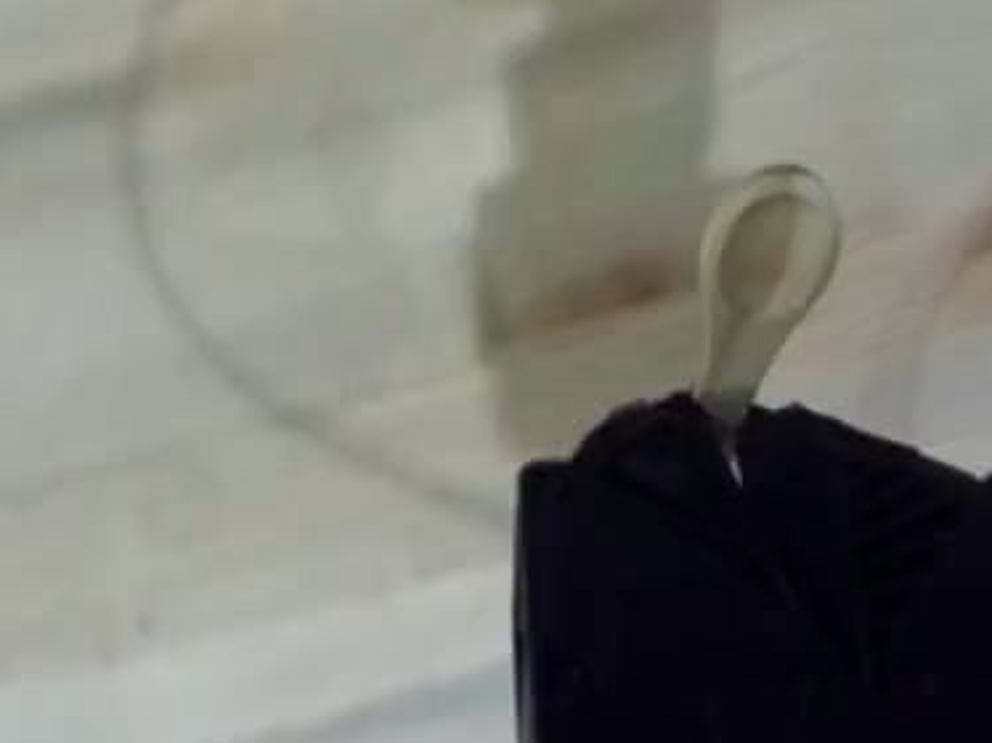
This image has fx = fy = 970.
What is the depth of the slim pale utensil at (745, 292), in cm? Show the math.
True size ≈ 2.3 cm
Edge pixels: (699, 264), (796, 323)
Size in pixels = √((796 - 699)² + (323 - 264)²) = 114 px
Distance = focal length · true size / size in pixels = 970 · 2.3 / 114 = 19.6 cm
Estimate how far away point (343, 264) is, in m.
0.371
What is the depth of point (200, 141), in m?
0.356
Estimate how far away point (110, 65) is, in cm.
34.7
